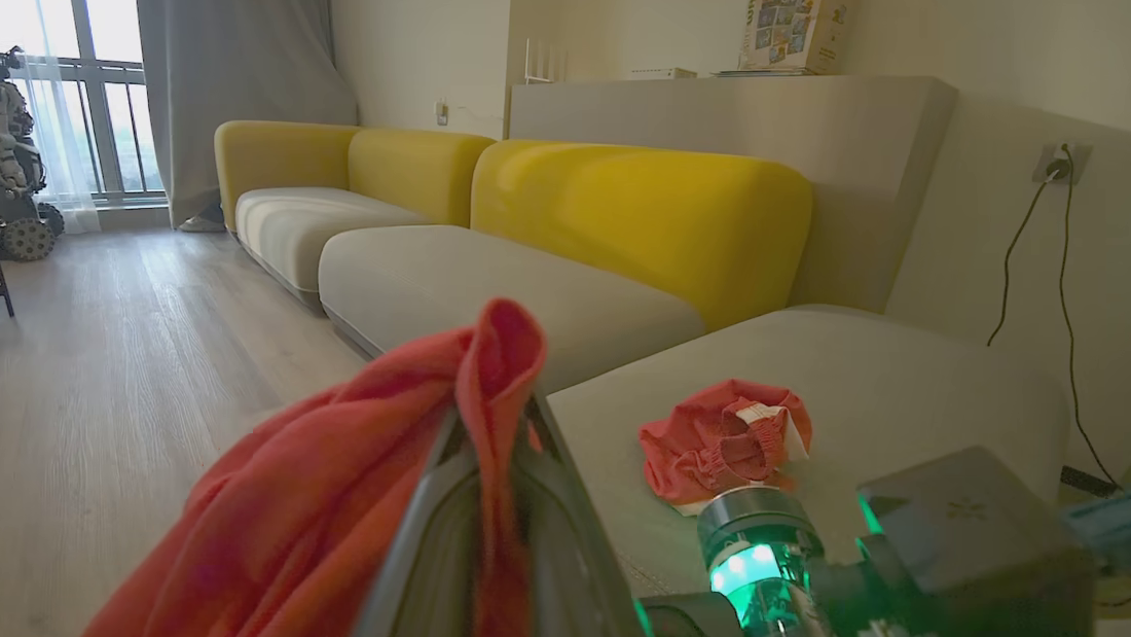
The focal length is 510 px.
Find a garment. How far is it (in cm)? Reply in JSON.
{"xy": [737, 428], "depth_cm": 48.9}
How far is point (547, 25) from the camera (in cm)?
218.2
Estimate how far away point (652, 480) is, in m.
0.51
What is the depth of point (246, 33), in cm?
302.3
